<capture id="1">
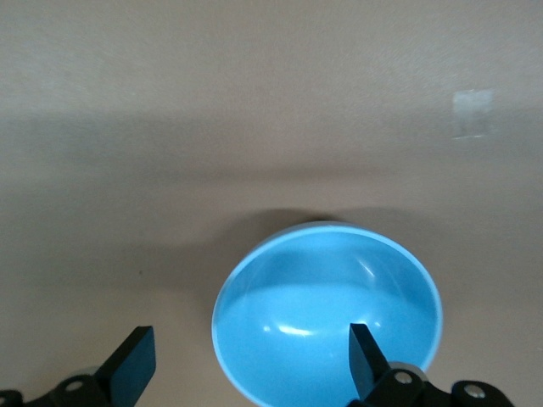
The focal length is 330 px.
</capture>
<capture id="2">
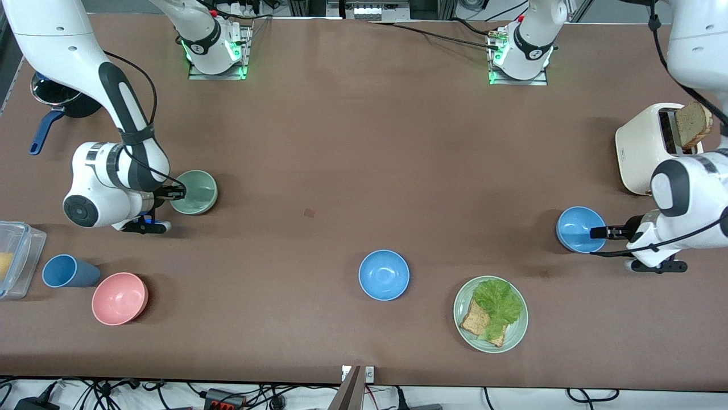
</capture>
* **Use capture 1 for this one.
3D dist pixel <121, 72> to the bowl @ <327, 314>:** 21.3 centimeters
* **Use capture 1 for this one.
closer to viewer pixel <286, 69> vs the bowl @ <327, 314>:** pixel <286, 69>
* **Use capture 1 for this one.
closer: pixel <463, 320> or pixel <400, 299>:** pixel <400, 299>
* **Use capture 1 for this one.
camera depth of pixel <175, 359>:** 26.4 centimeters
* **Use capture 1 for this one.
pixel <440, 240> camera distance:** 23.4 centimeters
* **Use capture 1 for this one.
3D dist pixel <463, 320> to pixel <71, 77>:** 32.5 centimeters
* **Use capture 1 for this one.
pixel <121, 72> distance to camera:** 20.2 centimeters
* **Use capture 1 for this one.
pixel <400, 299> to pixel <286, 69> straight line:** 16.5 centimeters
